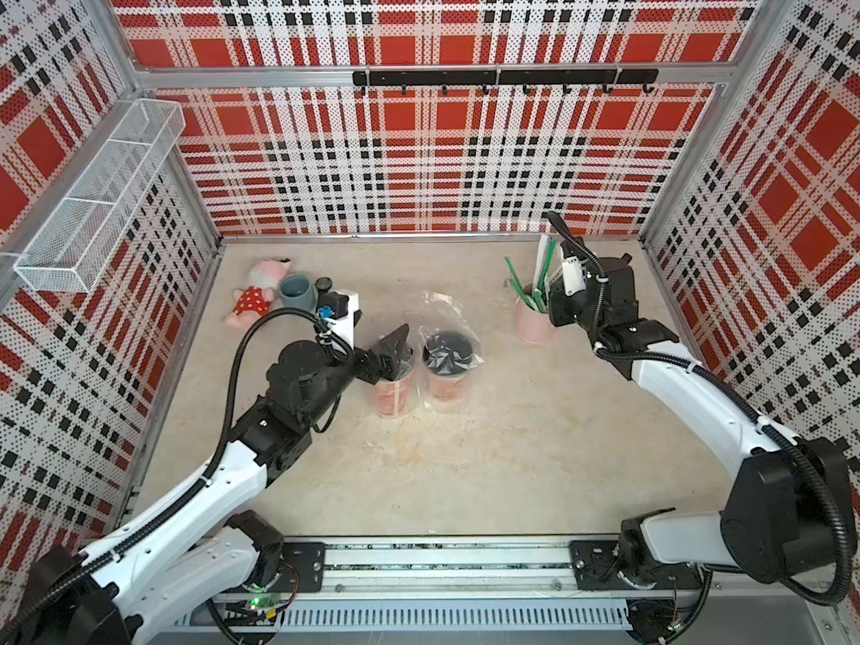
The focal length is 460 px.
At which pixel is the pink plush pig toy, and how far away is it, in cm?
(251, 304), 102.0 cm
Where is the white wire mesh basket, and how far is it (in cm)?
(99, 196), 77.5 cm
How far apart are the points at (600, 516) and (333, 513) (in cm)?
47.2
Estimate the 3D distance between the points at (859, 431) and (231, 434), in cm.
90.2
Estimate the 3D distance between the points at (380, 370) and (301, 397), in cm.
14.1
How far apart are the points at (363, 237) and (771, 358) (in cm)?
95.2
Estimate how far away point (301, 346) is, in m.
0.582
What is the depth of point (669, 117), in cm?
100.0
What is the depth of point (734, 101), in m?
0.933
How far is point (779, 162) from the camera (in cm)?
83.4
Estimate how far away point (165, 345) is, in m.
1.055
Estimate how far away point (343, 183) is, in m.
1.160
